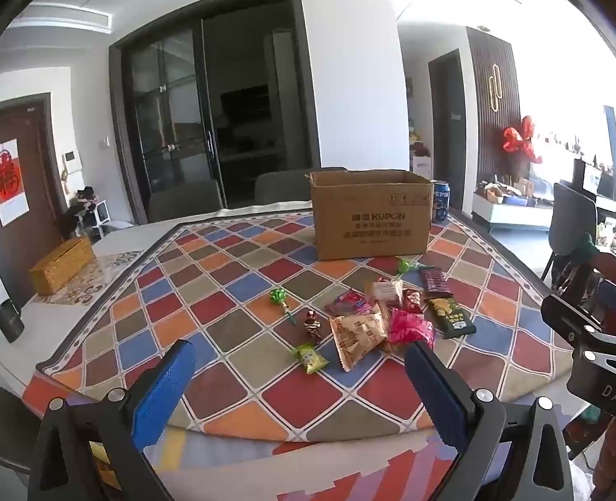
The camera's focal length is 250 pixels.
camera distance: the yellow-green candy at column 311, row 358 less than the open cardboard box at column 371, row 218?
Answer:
Yes.
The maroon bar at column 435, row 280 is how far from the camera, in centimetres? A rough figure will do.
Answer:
39 cm.
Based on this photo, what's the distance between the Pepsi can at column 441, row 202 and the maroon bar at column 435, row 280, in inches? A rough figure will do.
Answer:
13 in.
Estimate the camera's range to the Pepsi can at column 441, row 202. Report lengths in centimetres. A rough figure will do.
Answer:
61 cm.
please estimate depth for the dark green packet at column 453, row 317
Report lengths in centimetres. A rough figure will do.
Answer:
30 cm.
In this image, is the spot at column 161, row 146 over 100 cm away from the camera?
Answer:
Yes.
